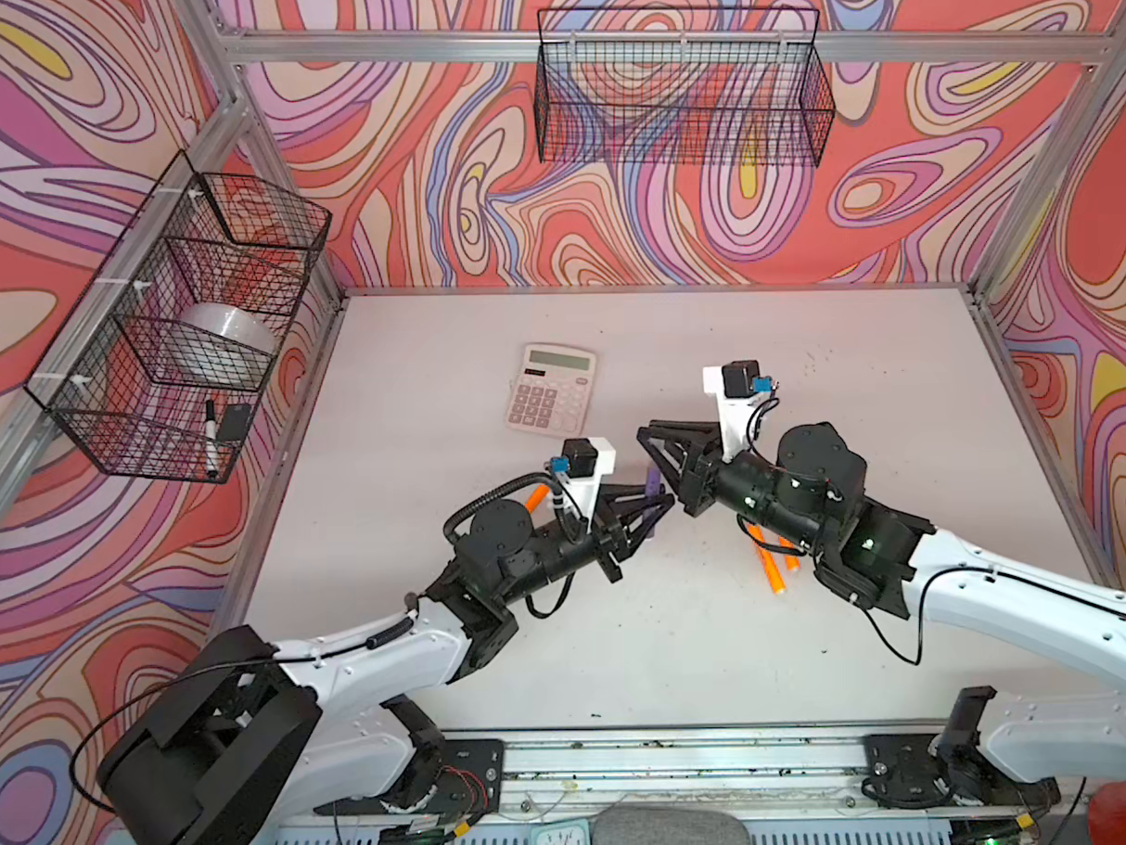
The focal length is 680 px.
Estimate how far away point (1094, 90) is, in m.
0.98
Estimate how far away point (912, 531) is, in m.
0.57
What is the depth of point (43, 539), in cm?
64.8
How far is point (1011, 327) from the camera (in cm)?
122.2
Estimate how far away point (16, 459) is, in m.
0.58
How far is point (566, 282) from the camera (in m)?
1.27
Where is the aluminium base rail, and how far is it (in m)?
(780, 773), 0.760 m
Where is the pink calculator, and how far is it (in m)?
(549, 393), 1.063 m
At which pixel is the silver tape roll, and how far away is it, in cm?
(243, 328), 74.6 cm
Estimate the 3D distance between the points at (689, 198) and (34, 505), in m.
0.93
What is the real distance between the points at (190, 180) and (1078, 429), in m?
1.26
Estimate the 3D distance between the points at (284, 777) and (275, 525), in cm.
57.3
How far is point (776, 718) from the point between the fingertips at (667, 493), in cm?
30.6
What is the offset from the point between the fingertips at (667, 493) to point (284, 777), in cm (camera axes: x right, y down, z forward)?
-26.4, 12.0, -31.0
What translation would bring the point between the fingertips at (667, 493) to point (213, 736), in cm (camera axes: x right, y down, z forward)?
-32.1, 10.4, -29.0
